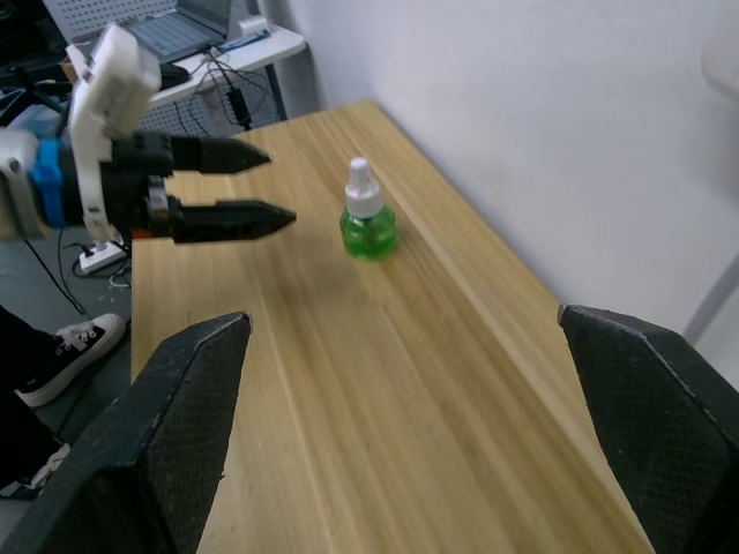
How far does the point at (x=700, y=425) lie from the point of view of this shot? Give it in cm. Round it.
Close to 6 centimetres.

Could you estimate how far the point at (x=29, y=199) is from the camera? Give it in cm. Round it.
The depth is 25 centimetres.

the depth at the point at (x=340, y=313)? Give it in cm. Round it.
It's roughly 33 centimetres from the lens.

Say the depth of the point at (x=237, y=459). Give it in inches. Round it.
Around 10 inches.

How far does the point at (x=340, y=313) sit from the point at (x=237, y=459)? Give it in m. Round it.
Straight line: 0.12 metres.

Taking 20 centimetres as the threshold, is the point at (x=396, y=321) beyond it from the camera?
Yep.

